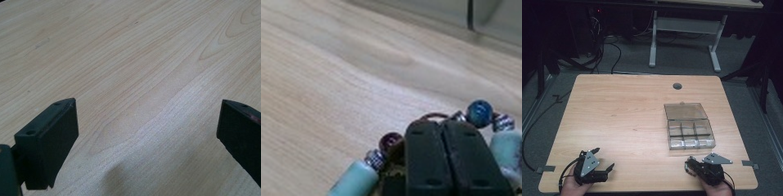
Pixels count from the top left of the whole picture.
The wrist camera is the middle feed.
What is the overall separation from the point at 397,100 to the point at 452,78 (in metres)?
0.021

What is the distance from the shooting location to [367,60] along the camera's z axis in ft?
0.492

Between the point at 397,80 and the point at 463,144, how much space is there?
5.7cm

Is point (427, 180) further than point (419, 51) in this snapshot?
No

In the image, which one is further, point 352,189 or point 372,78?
point 372,78

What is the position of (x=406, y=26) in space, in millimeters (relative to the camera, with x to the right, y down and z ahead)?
(6, -28, 158)

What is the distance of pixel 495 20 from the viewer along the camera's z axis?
15.0 centimetres

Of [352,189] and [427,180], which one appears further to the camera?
[352,189]

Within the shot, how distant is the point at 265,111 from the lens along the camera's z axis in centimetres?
14.1

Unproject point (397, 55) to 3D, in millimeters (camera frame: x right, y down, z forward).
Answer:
(3, -15, 149)

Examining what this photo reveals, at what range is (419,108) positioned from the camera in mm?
134

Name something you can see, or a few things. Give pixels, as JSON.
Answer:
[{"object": "beaded bracelet", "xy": [354, 187]}]

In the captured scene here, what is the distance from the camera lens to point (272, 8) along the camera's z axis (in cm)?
17.6

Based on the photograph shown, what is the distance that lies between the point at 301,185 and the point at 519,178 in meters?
0.068

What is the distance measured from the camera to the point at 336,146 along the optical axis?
0.128 metres

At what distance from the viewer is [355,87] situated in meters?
0.142

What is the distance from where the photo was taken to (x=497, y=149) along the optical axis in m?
0.088
